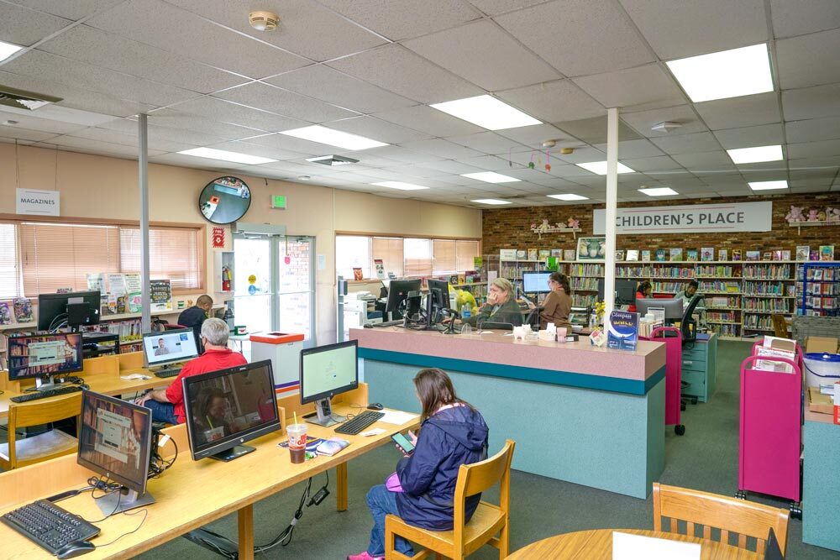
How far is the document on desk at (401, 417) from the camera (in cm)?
340.0
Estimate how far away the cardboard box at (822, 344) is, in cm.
573.0
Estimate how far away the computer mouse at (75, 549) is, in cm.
182.6
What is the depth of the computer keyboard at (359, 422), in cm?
323.2
